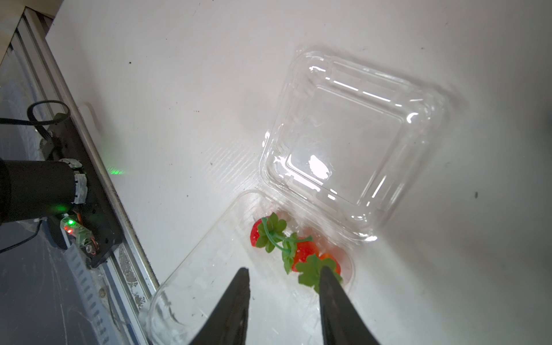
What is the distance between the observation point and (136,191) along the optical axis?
0.229m

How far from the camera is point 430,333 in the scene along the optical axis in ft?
0.429

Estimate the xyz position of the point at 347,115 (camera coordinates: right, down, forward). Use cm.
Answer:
(5.4, -4.0, 14.8)

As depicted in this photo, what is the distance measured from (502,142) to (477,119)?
0.73 inches

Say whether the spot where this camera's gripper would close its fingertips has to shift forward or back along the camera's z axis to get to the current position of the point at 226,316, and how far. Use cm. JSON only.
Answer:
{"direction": "back", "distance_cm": 3.0}

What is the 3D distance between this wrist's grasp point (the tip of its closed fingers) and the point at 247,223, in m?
0.086

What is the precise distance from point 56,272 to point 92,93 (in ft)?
0.831

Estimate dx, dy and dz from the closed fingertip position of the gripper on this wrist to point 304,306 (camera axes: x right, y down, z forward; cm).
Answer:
(2.2, 5.4, 6.3)

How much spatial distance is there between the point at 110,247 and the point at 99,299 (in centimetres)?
7.9

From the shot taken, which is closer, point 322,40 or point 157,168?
point 322,40

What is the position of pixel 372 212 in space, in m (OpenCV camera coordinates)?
(0.070, 0.029, 0.142)

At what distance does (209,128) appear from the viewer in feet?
0.631

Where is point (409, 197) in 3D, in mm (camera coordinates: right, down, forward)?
(93, 17, 135)

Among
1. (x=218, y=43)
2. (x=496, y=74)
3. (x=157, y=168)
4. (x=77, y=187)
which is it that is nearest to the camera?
(x=496, y=74)

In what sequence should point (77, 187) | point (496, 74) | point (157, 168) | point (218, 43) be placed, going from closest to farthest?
point (496, 74) → point (218, 43) → point (157, 168) → point (77, 187)

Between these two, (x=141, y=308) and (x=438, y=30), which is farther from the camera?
(x=141, y=308)

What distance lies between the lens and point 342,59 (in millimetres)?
150

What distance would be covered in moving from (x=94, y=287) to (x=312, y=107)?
1.148 feet

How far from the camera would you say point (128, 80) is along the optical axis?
235mm

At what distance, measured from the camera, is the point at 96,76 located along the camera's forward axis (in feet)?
0.844

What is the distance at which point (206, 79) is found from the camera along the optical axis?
0.194m

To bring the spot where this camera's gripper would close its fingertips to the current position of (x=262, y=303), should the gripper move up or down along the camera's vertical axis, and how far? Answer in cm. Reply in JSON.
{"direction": "down", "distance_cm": 5.9}

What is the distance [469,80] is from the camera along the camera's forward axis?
0.409ft

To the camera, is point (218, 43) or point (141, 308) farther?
point (141, 308)

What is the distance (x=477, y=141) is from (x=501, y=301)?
3.67 inches

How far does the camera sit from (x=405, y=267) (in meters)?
0.136

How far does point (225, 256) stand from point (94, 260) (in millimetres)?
198
